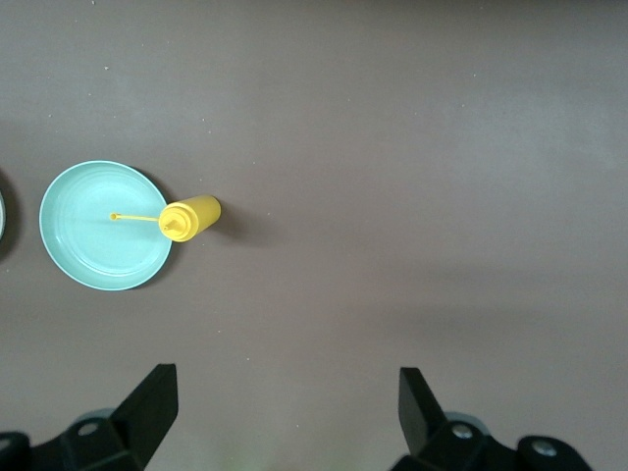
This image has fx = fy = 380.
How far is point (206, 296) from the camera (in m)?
0.617
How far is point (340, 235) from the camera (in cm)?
60.2
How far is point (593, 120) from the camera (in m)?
0.580
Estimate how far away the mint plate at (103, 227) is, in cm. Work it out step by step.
Real span ≈ 19.9 cm
Edge pixels: (95, 161), (112, 290)
Span in pixels = sqrt((112 - 95)^2 + (290 - 161)^2) = 130 px
Distance = focal length * real span / span in pixels = 380 * 19.9 / 130 = 58.2 cm
